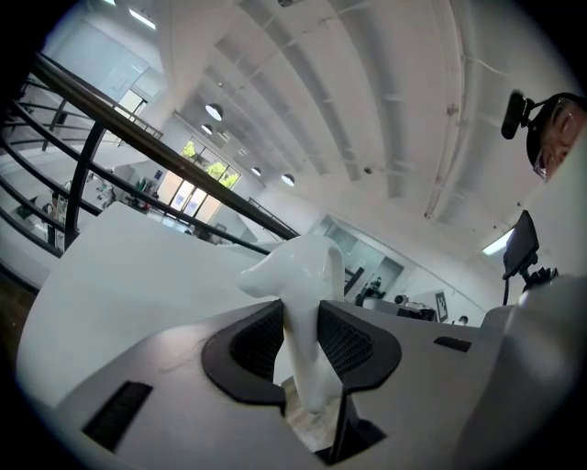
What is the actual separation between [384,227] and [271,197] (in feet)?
19.298

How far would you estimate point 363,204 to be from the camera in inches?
187.81

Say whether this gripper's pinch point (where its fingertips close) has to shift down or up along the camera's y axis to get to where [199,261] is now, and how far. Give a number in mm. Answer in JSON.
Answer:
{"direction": "down", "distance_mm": 46}

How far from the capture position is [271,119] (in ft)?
13.551

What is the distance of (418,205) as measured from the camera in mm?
3570

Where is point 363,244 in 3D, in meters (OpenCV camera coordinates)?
(3.221, 0.443, 6.285)

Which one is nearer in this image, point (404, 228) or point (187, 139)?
point (404, 228)

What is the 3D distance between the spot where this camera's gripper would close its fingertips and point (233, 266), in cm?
60.4

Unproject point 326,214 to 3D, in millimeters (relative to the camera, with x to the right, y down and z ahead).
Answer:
(1348, -977, 6260)

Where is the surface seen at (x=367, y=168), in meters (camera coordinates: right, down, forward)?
(1.651, -1.574, 2.854)

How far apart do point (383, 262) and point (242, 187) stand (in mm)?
8316

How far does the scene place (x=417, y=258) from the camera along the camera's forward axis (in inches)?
127.60

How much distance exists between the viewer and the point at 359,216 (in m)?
4.713

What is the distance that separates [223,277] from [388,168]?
14.283 feet

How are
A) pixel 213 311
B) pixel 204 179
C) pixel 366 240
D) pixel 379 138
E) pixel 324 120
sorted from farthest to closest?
pixel 366 240
pixel 324 120
pixel 379 138
pixel 204 179
pixel 213 311

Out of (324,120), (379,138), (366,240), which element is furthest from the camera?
(366,240)

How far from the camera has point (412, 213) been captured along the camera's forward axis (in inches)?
145.49

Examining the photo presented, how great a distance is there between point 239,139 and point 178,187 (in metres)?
3.920

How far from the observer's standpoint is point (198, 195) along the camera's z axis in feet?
20.563

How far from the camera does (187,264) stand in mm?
402

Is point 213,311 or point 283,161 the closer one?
point 213,311

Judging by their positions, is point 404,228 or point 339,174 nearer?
point 404,228

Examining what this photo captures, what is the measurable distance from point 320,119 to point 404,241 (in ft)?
14.569

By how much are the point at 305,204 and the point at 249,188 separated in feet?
11.982

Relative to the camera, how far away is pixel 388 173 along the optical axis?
3.305 metres

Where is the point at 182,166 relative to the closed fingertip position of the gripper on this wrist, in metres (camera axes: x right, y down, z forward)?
(-0.523, -0.363, 0.367)

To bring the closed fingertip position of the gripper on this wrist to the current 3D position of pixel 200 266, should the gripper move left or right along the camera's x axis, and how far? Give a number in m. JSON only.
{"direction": "left", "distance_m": 0.364}
